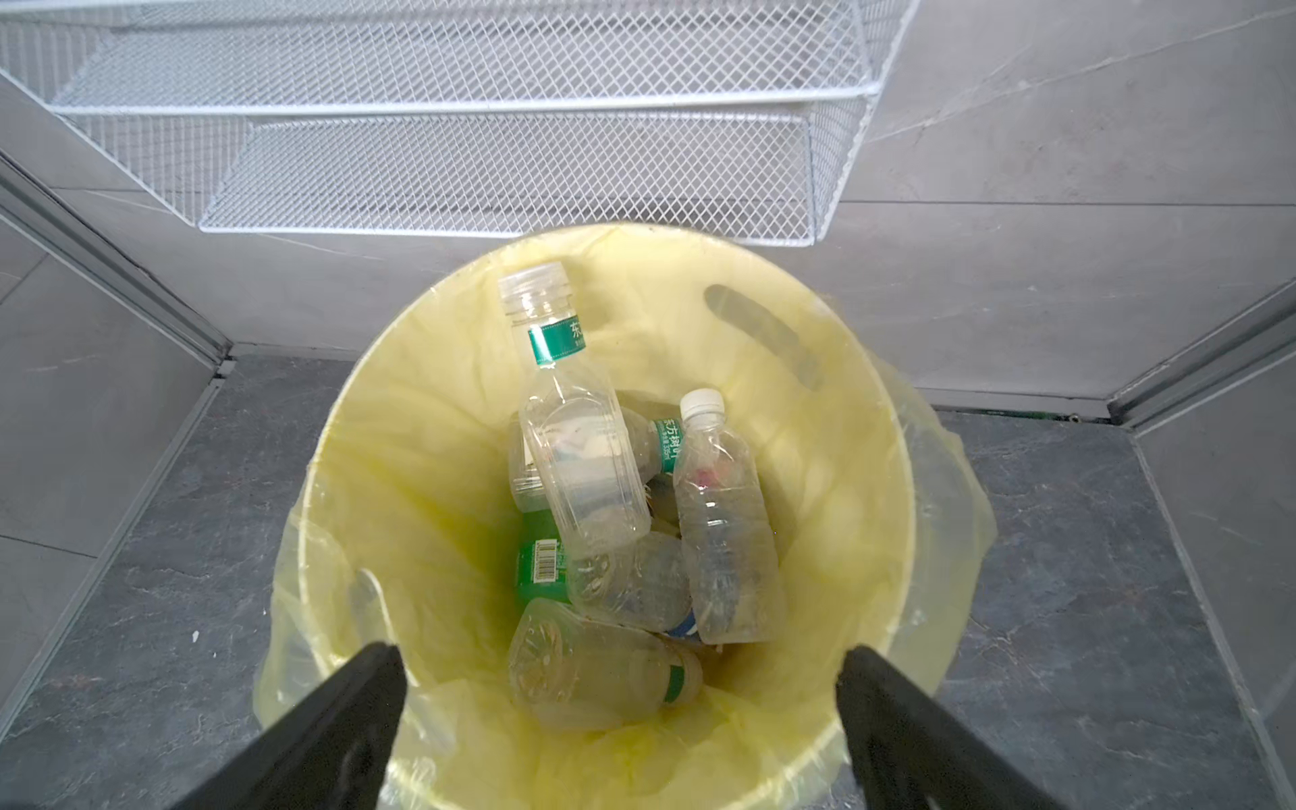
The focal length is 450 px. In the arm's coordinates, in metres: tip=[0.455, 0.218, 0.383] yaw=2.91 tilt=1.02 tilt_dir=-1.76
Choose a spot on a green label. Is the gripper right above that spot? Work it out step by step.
Green label: pixel (555, 341)
Spot straight below the gripper: (643, 691)
Error right in the image ~ -0.040 m
Error up in the image ~ 0.158 m
Image right, in the arm's axes = (cos(yaw), sin(yaw)) = (cos(2.91), sin(2.91)) = (-0.973, 0.230)
Image up, in the arm's axes = (-sin(yaw), cos(yaw)) = (-0.230, -0.973)
Move = error right * image right + error up * image up = -0.040 * (-0.973, 0.230) + 0.158 * (-0.230, -0.973) = (0.003, -0.163) m
Target = tip + move = (0.455, 0.218) + (0.003, -0.163) = (0.458, 0.055) m
Length of the move = sqrt(0.003**2 + (-0.163)**2) = 0.163 m
Lined up (within 0.02 m)? 0.163 >= 0.02, so no
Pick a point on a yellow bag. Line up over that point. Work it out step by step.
Yellow bag: pixel (398, 555)
Spot straight below the gripper: (643, 691)
Error right in the image ~ -0.124 m
Error up in the image ~ 0.058 m
Image right, in the arm's axes = (cos(yaw), sin(yaw)) = (cos(2.91), sin(2.91)) = (-0.973, 0.230)
Image up, in the arm's axes = (-sin(yaw), cos(yaw)) = (-0.230, -0.973)
Move = error right * image right + error up * image up = -0.124 * (-0.973, 0.230) + 0.058 * (-0.230, -0.973) = (0.107, -0.085) m
Target = tip + move = (0.455, 0.218) + (0.107, -0.085) = (0.562, 0.133) m
Length of the move = sqrt(0.107**2 + (-0.085)**2) = 0.137 m
Already lined up (within 0.02 m)? 0.137 >= 0.02, so no
